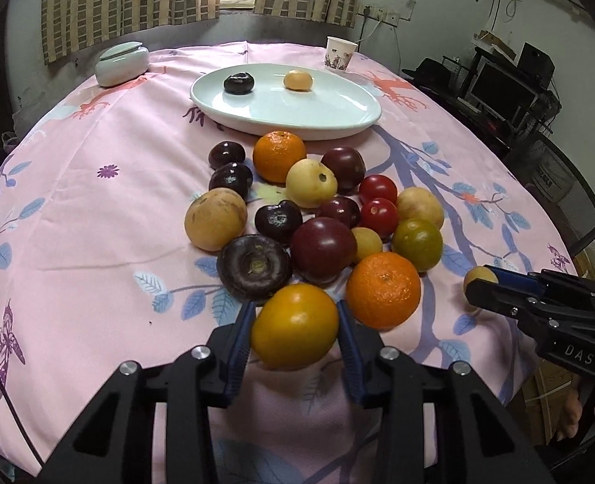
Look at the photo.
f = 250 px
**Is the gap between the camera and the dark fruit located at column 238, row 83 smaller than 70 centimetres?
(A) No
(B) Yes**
B

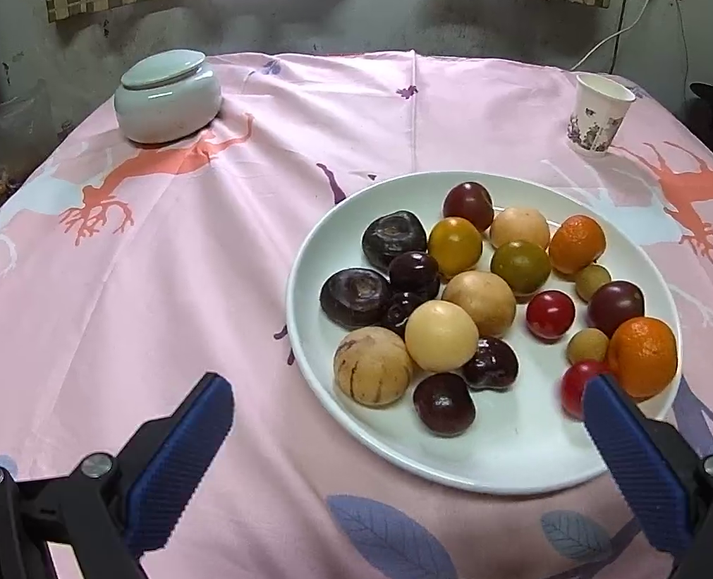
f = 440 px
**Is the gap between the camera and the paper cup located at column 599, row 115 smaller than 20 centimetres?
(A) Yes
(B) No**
B

